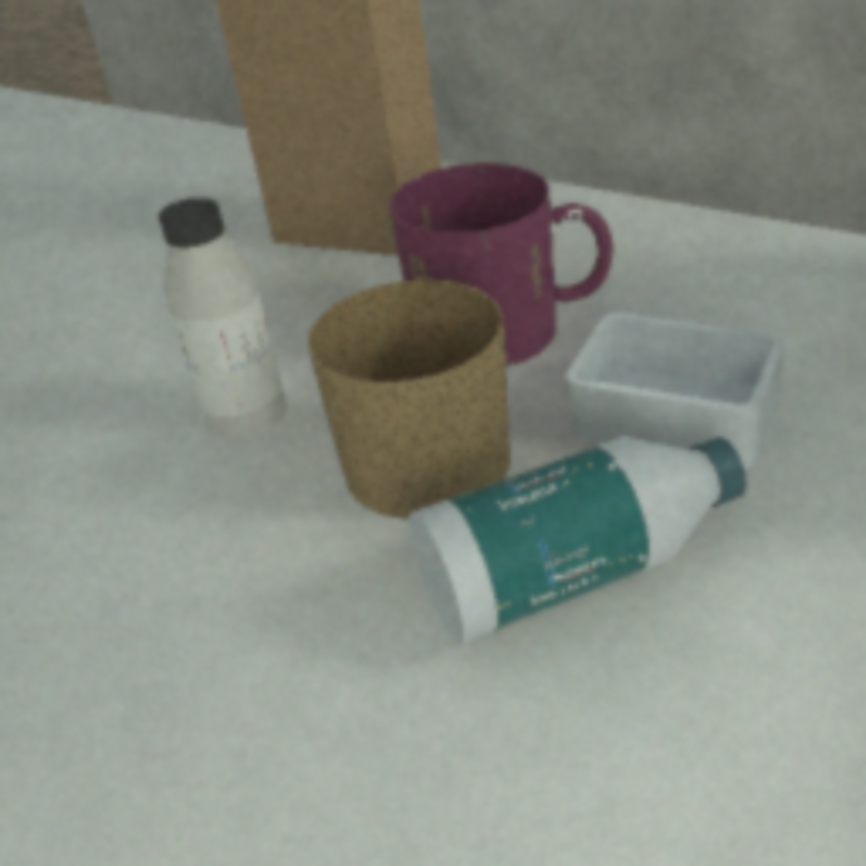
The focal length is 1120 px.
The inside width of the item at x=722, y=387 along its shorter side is 62 millimeters.
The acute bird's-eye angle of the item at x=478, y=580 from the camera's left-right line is 21°.
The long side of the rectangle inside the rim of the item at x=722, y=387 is 90 millimeters.
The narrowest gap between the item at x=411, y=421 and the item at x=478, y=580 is 37 millimeters.
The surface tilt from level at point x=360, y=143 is 90°.
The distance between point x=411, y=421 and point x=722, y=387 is 189 millimeters.
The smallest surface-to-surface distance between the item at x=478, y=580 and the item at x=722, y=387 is 27 millimeters.
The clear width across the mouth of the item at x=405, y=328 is 91 millimeters.
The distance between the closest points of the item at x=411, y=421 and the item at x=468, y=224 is 39 millimeters.
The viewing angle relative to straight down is 54°.
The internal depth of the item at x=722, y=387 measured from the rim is 30 millimeters.
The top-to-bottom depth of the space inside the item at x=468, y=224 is 87 millimeters.
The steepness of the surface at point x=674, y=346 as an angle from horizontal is 90°.
